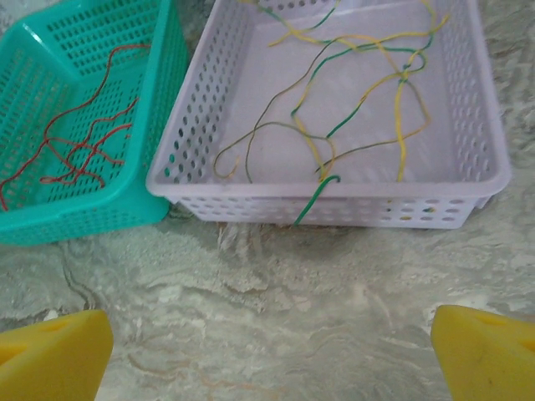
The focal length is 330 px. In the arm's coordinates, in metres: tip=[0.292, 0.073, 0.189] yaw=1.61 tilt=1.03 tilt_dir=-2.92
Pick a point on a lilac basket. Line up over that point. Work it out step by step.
Lilac basket: pixel (334, 210)
Where the gripper would land: (343, 372)
Gap right in the image ≈ 0.012 m (measured in the arm's xy plane; from this camera angle, the point appears left of the landing spot)
Gap up in the image ≈ 0.108 m
Image right, in the arm's axes = (cos(yaw), sin(yaw)) = (cos(1.61), sin(1.61)) = (-0.039, 0.999)
Image up, in the arm's axes = (-sin(yaw), cos(yaw)) = (-0.999, -0.039)
Move = gap right · image right + gap up · image up = 0.012 · (-0.039, 0.999) + 0.108 · (-0.999, -0.039) = (-0.108, 0.008) m
Target = tip + move = (0.292, 0.073) + (-0.108, 0.008) = (0.184, 0.081) m
Distance to move = √((-0.108)² + 0.008²) = 0.108 m
Lined up before moving (within 0.02 m)? 0.108 ≥ 0.02, so no
